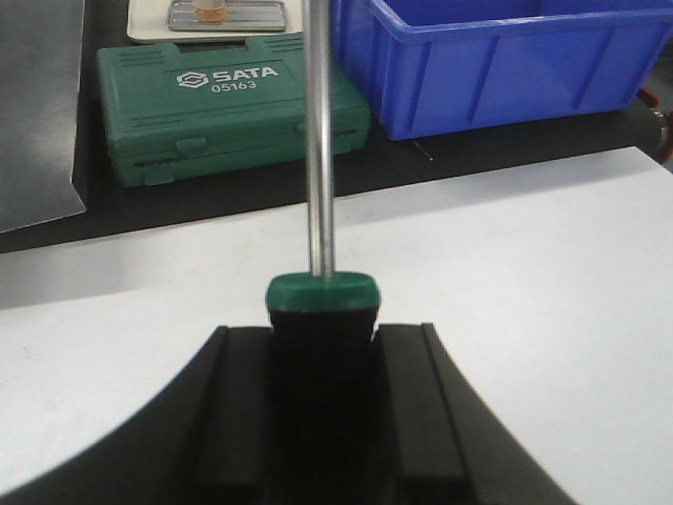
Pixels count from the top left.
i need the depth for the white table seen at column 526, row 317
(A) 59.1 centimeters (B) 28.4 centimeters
A

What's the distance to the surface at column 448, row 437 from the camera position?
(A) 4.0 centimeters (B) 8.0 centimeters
B

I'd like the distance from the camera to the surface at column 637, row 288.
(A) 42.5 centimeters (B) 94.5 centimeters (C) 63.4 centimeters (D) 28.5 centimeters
C

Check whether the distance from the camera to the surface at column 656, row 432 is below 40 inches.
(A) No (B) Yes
B

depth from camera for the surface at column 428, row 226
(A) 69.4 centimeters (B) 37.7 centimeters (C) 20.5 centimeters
A

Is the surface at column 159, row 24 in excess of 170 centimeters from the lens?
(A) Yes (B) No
B

